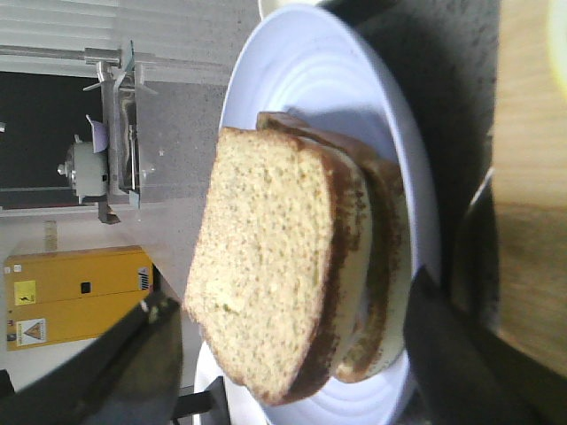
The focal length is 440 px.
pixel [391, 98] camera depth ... 145 mm
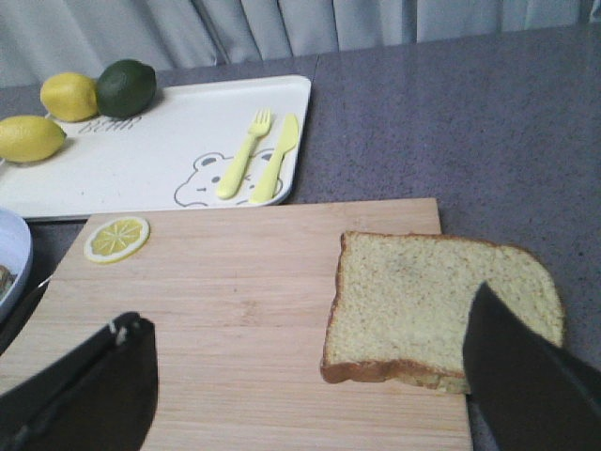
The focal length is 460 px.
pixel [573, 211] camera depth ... 379 mm
